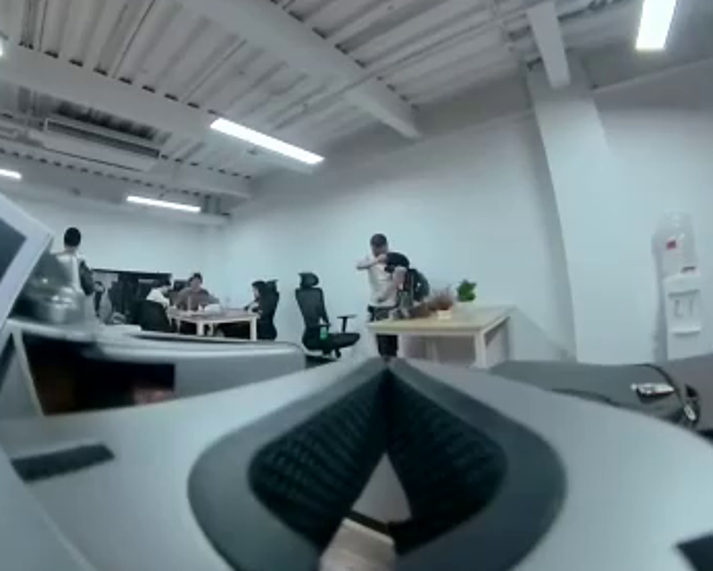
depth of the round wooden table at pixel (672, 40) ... no round wooden table in view
the spot at (327, 284) distance from lens ... 4.42 m
the bag at pixel (596, 383) z-depth ... 0.59 m
